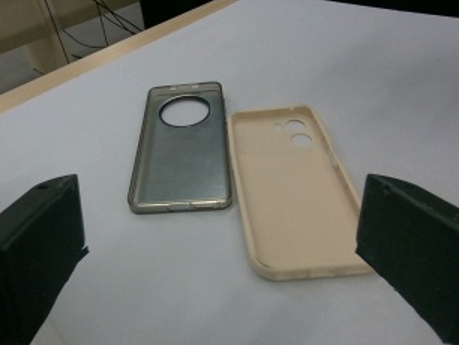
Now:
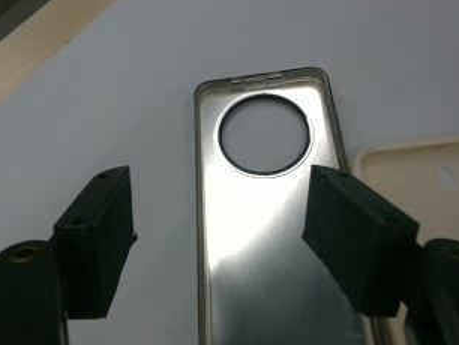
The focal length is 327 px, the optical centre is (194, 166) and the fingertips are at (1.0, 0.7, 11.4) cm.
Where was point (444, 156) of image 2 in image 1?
[278, 119]
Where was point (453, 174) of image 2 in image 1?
[282, 126]
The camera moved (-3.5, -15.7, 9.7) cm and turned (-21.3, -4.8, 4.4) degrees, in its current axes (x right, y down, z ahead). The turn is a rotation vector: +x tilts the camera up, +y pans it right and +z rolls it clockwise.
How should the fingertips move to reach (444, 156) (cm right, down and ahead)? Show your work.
Same point in image 1: (278, 119)
Lens distortion: small
Corrected for the turn = (278, 119) rotated by (21.3, 4.8, -4.4) degrees = (313, -31)
Shift in y = -31 - 156 = -187 px
Pixels from centre = -31 - 166 = -197 px
Depth = (focal length * move down - pixels from centre * move ahead) / shift = (327 * (-15.7) - (-197) * 9.7) / (-187) = (-5133.9 - (-1910.9)) / (-187) = -3223 / (-187) = 17.2 cm
Right of the camera ~ 13.3 cm
Down from the camera ~ -0.5 cm
Offset = (right, down, depth) - fingertips = (13.3, -0.5, 17.2) - (1.0, 0.7, 11.4) = (12.3, -1.2, 5.8) cm
Would closing now pinch that exact spot? no
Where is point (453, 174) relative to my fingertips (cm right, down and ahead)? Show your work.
Same point in image 1: (282, 126)
Lens distortion: small
Corrected for the turn = (282, 126) rotated by (21.3, 4.8, -4.4) degrees = (317, -23)
Shift in y = -23 - 174 = -197 px
Pixels from centre = -23 - 166 = -189 px
Depth = (focal length * move down - pixels from centre * move ahead) / shift = (327 * (-15.7) - (-189) * 9.7) / (-197) = (-5133.9 - (-1833.3)) / (-197) = -3300.6 / (-197) = 16.8 cm
Right of the camera ~ 13.5 cm
Down from the camera ~ 0.4 cm
Offset = (right, down, depth) - fingertips = (13.5, 0.4, 16.8) - (1.0, 0.7, 11.4) = (12.5, -0.3, 5.4) cm
Would closing now pinch that exact spot? no
